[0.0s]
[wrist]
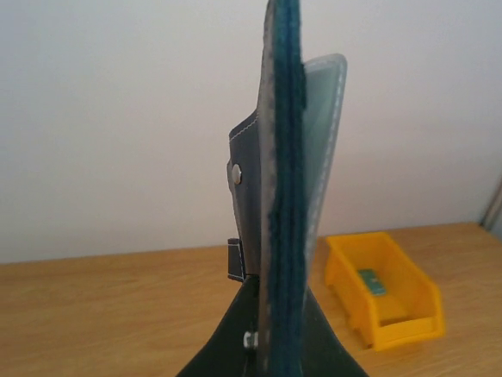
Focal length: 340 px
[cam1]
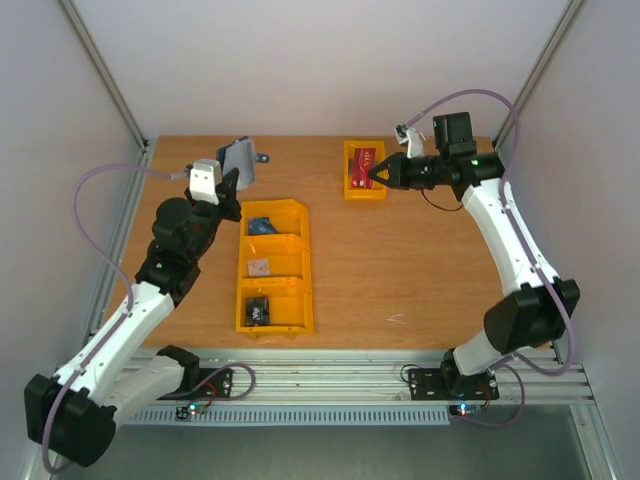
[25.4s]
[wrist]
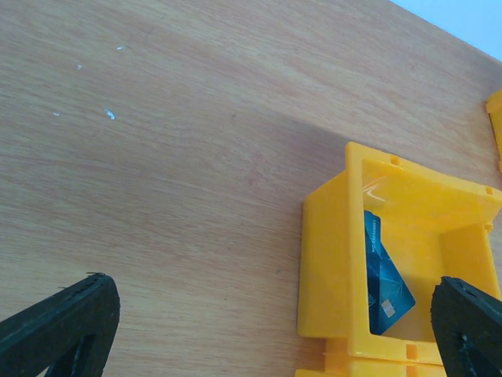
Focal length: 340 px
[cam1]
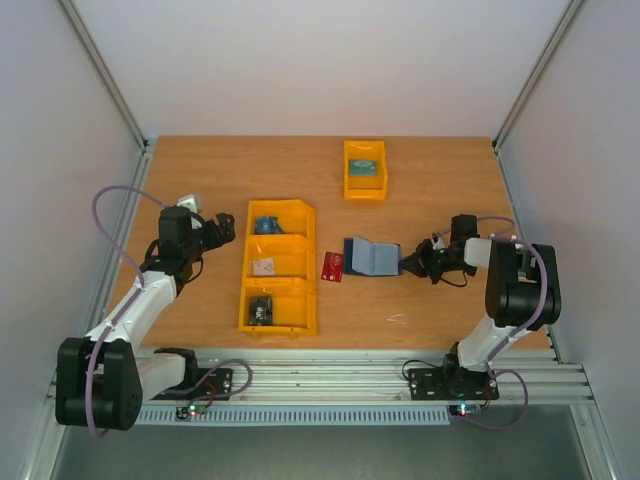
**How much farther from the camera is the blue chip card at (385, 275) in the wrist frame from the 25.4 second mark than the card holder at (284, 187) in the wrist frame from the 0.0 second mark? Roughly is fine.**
7 in

